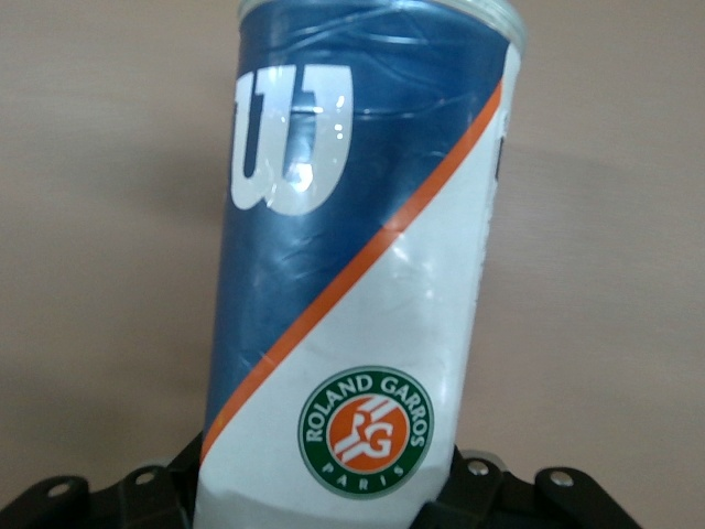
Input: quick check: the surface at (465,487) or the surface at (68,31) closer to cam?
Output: The surface at (465,487)
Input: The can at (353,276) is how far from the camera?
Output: 8.5 centimetres
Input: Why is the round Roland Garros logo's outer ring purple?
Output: The outer ring of the Roland Garros logo is green, not purple.
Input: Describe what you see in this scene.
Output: A cylindrical container with a blue and white label split by an orange diagonal stripe fills the middle of the view. The label carries a white W and a round Roland Garros Paris logo. Black gripper parts show at the bottom on both sides, and the background is a plain beige-brown surface.
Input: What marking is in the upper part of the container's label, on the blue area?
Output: A large white letter W
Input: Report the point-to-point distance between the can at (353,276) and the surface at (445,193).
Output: 2.5 centimetres
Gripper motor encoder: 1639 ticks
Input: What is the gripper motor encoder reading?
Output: The gripper motor encoder reads 1639 ticks.
